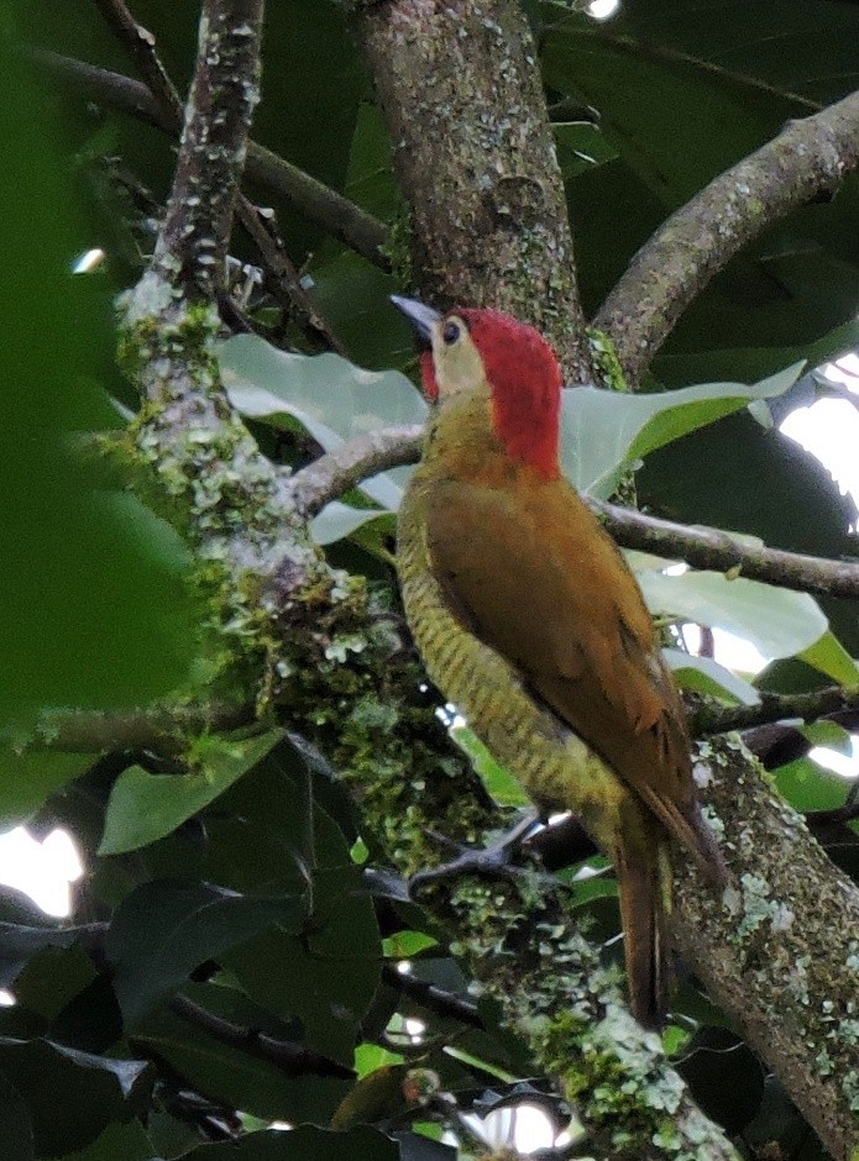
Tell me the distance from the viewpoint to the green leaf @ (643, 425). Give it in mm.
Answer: I'd estimate 617 millimetres.
